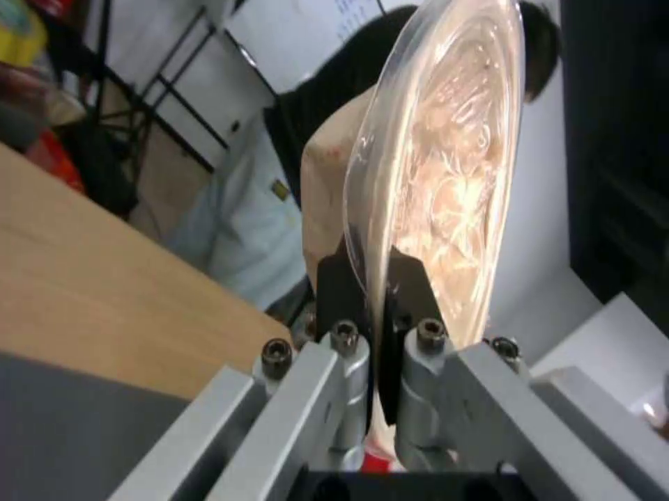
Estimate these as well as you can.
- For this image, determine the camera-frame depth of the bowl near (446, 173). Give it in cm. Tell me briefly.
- Close to 16.5 centimeters.
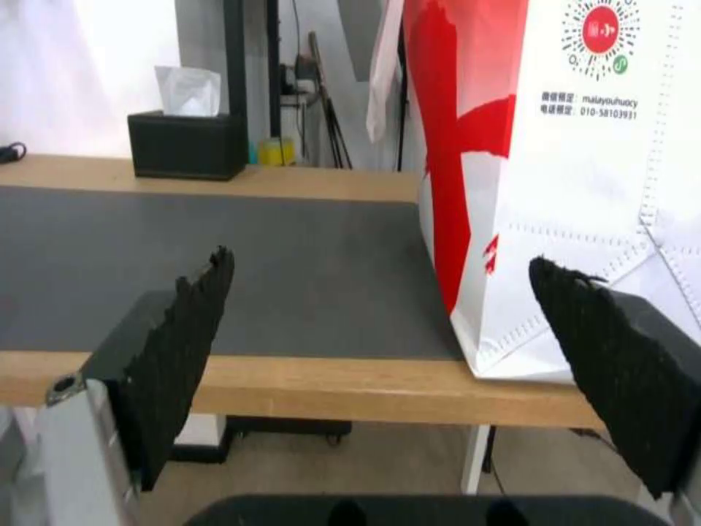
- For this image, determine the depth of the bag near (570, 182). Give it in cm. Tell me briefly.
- Close to 21.8 centimeters.
